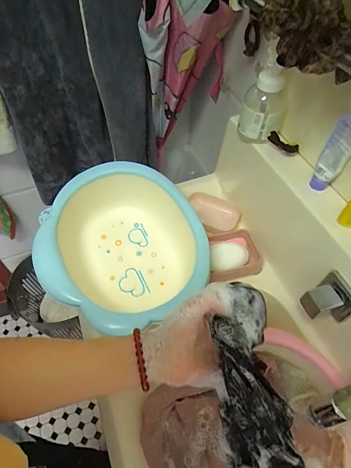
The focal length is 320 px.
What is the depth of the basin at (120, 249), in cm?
60.0
